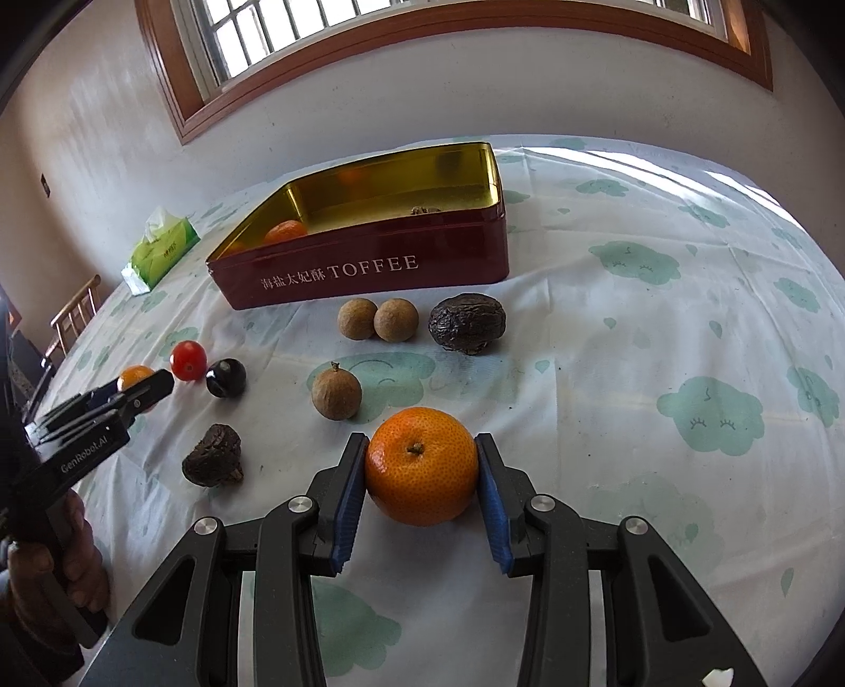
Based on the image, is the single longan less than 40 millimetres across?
Yes.
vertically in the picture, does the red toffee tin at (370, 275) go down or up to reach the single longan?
Down.
